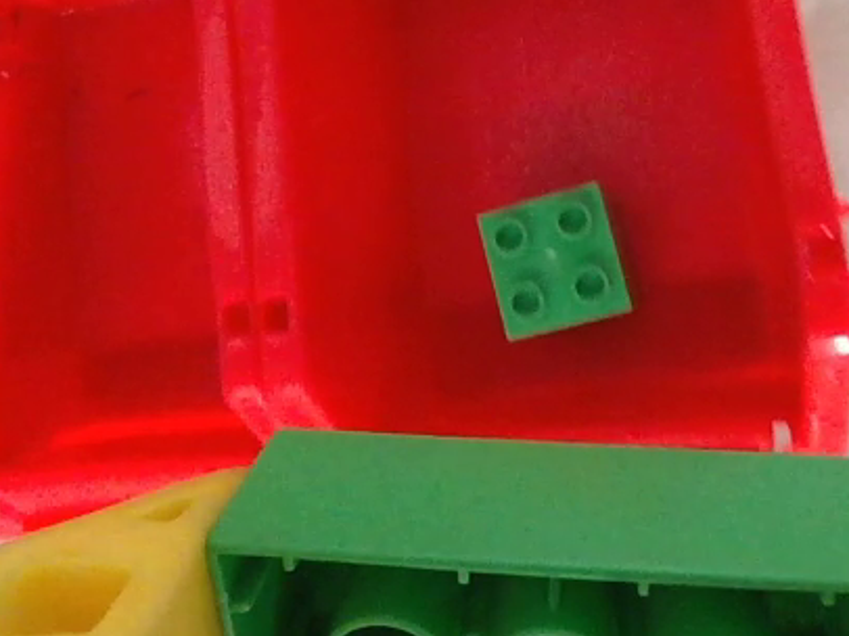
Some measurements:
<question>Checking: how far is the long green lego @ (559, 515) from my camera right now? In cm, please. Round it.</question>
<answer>roughly 7 cm</answer>
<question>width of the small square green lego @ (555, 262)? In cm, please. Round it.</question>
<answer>roughly 3 cm</answer>
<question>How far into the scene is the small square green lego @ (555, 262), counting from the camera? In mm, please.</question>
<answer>roughly 200 mm</answer>
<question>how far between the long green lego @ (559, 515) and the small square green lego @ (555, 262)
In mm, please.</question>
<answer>roughly 127 mm</answer>
